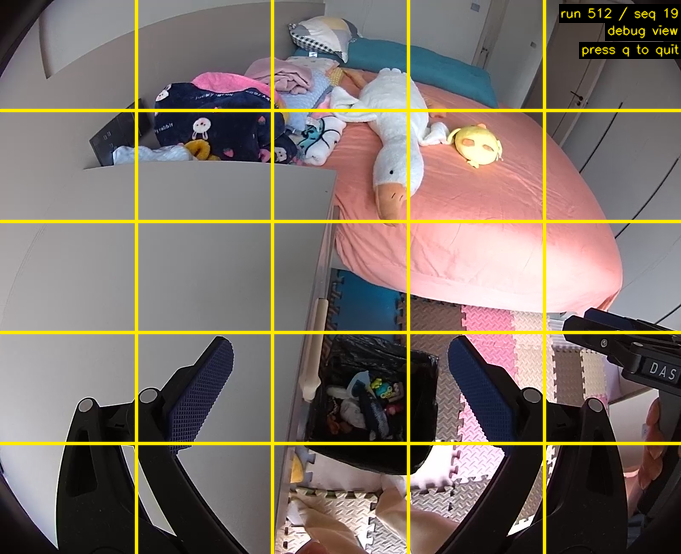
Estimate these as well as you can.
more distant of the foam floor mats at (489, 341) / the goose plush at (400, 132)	foam floor mats
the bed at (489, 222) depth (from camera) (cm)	71.8
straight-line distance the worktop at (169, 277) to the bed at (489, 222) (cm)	81.8
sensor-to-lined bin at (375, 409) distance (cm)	73.8
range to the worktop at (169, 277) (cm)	19.9
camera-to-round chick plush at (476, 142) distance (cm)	79.8
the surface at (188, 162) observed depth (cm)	28.3
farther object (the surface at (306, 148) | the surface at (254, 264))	surface at (306, 148)
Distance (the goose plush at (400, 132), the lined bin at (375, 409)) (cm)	86.3
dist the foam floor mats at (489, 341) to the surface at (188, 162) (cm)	117.6
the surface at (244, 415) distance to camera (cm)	15.4
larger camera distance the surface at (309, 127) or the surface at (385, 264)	surface at (385, 264)
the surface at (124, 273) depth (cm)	19.4
